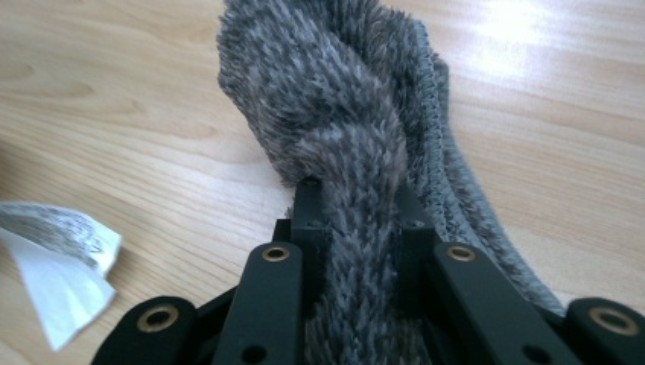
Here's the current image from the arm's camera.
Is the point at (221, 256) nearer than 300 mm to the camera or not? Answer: yes
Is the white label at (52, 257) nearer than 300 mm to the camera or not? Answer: yes
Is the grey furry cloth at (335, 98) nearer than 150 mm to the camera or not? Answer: yes
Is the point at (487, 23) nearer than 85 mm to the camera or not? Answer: no
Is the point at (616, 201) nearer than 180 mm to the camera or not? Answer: yes
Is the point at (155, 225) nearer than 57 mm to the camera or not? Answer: no
